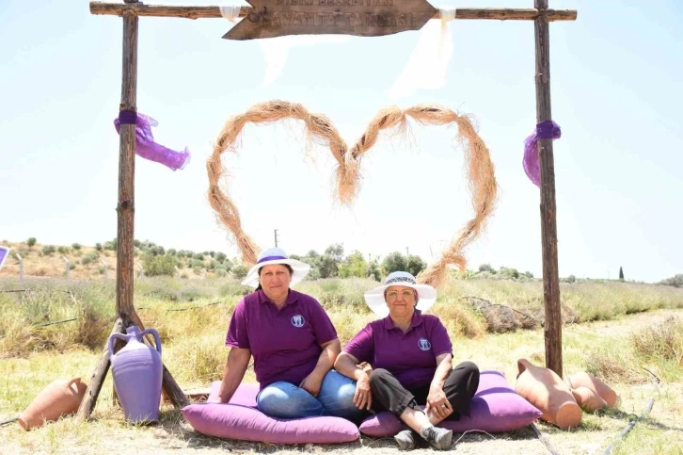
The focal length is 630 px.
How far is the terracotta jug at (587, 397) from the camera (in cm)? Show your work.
Edge pixels: (576, 387), (599, 410)
Real size ≈ 25.2 cm
Size in the image = sqrt((599 - 576)^2 + (410 - 387)^2) = 33 px
Depth = focal length * real size / size in the image = 630 * 25.2 / 33 = 481.1 cm
